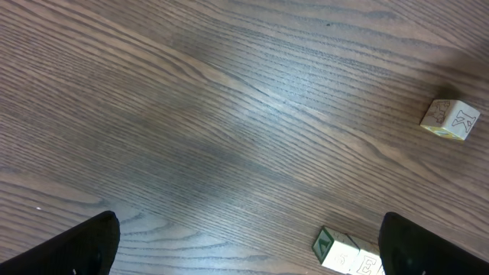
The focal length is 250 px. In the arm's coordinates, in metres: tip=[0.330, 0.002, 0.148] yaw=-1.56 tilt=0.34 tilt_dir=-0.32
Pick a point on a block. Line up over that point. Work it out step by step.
Block: at (451, 117)
Where the gripper would land: (227, 150)
Gap right in the picture ≈ 0.212 m
Gap up in the picture ≈ 0.035 m
Picture right, in the arm's axes = (cos(yaw), sin(yaw)) = (cos(-1.56), sin(-1.56)) = (0.011, -1.000)
Picture up, in the arm's axes = (-sin(yaw), cos(yaw)) = (1.000, 0.011)
Move = gap right · picture right + gap up · picture up = 0.212 · (0.011, -1.000) + 0.035 · (1.000, 0.011) = (0.037, -0.212) m
New position = tip + move = (0.330, 0.002) + (0.037, -0.212) = (0.367, -0.210) m
Length of the move = √(0.037² + (-0.212)²) = 0.215 m
Lined up before moving (within 0.02 m)? 0.215 ≥ 0.02, so no
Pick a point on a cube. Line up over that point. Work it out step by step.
Cube: at (367, 263)
Where the gripper would land: (227, 150)
Gap right in the picture ≈ 0.142 m
Gap up in the picture ≈ -0.115 m
Picture right, in the arm's axes = (cos(yaw), sin(yaw)) = (cos(-1.56), sin(-1.56)) = (0.011, -1.000)
Picture up, in the arm's axes = (-sin(yaw), cos(yaw)) = (1.000, 0.011)
Move = gap right · picture right + gap up · picture up = 0.142 · (0.011, -1.000) + (-0.115) · (1.000, 0.011) = (-0.113, -0.143) m
New position = tip + move = (0.330, 0.002) + (-0.113, -0.143) = (0.217, -0.141) m
Length of the move = √((-0.113)² + (-0.143)²) = 0.182 m
Lined up before moving (within 0.02 m)? 0.182 ≥ 0.02, so no
